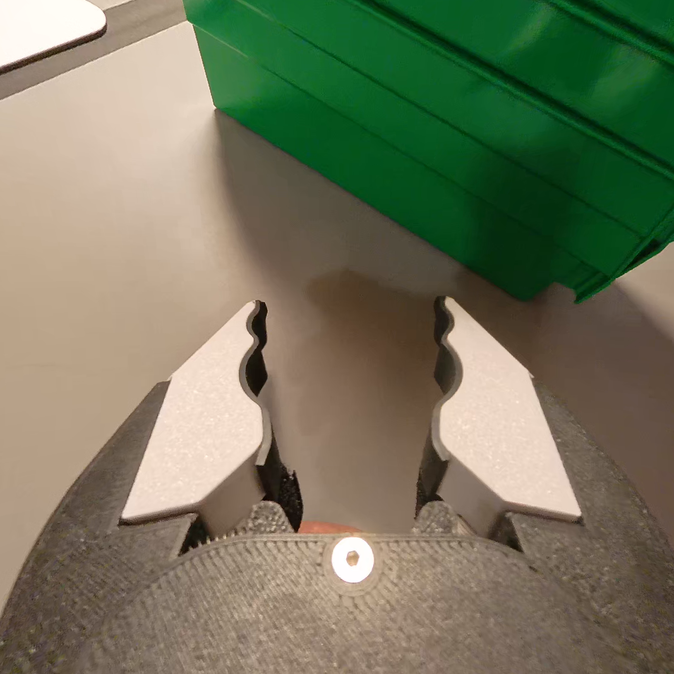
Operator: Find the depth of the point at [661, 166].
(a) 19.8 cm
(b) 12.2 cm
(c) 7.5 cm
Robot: b
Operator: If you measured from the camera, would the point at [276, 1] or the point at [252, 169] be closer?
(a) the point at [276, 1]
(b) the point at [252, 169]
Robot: a
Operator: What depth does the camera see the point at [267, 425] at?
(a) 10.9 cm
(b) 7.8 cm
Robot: b
